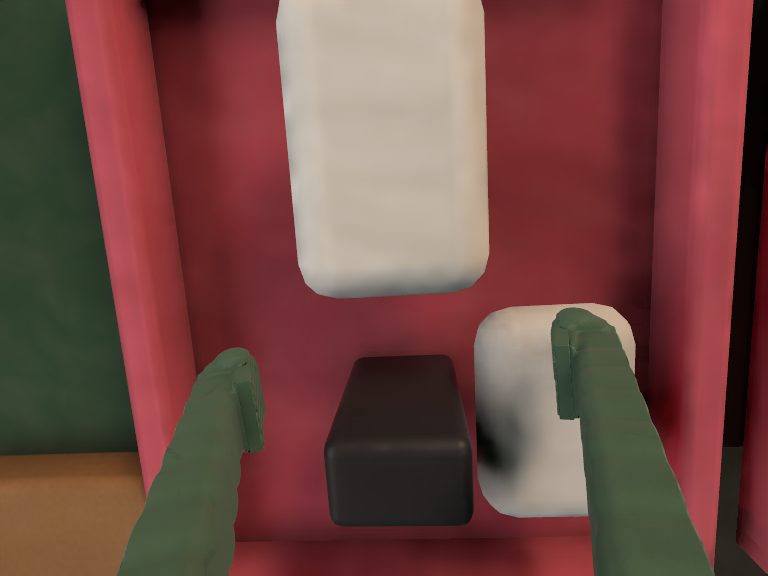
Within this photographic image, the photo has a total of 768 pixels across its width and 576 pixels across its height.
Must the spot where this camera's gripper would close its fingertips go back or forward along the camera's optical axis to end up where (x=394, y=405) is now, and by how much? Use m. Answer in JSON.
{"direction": "forward", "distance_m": 0.033}

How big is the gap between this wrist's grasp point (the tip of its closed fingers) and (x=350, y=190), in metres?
0.09

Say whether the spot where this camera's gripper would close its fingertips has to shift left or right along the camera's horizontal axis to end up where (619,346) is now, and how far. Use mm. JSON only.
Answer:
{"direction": "right", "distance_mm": 82}

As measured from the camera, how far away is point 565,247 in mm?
331

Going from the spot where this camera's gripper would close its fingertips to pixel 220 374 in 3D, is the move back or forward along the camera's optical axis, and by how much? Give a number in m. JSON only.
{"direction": "back", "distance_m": 0.021}

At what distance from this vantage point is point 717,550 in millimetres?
1160

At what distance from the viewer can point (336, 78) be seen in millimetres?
230

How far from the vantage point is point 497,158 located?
32.3 centimetres

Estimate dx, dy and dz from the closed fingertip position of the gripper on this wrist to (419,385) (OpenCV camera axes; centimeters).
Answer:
(1.2, 2.2, 5.9)

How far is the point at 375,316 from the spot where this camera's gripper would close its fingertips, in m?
0.12

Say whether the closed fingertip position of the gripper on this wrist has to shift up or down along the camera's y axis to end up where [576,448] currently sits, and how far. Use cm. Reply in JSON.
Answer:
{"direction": "down", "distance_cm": 5.0}

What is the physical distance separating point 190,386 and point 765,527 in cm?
43.9

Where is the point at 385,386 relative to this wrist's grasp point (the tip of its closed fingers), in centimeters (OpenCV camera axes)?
(-0.9, 2.3, 6.0)

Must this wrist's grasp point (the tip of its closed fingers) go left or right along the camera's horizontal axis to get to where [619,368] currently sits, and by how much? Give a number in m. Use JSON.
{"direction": "right", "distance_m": 0.070}

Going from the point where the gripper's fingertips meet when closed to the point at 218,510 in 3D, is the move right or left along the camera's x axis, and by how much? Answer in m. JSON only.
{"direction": "left", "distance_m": 0.053}

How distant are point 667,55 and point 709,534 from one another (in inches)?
12.54

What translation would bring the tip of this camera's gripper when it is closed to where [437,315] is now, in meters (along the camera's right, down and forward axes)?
(0.030, -0.019, 0.115)

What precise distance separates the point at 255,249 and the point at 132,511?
0.706 feet

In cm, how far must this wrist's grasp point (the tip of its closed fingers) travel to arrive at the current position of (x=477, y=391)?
6.7

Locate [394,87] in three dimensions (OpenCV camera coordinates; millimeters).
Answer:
(5, -99, 229)
